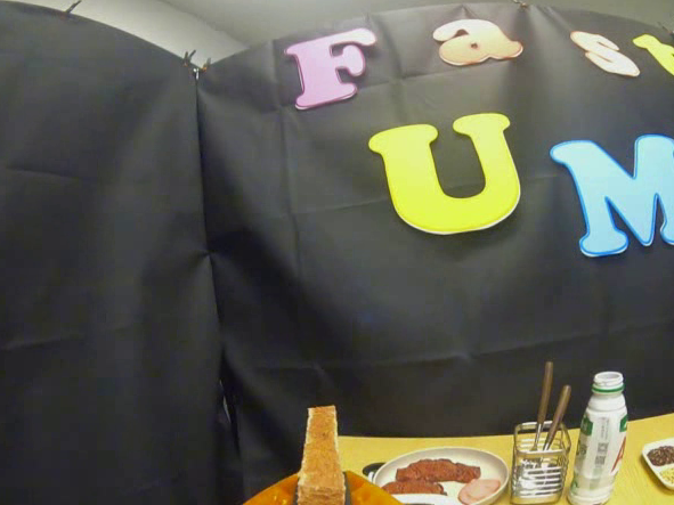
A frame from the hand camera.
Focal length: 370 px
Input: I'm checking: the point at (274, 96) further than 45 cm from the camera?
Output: Yes
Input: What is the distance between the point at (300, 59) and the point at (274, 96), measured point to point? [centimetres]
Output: 15.3
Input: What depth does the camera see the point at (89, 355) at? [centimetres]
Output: 53.2
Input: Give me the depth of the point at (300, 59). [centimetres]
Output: 90.2
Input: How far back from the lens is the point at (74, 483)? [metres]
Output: 0.394
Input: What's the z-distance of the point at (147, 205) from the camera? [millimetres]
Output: 740
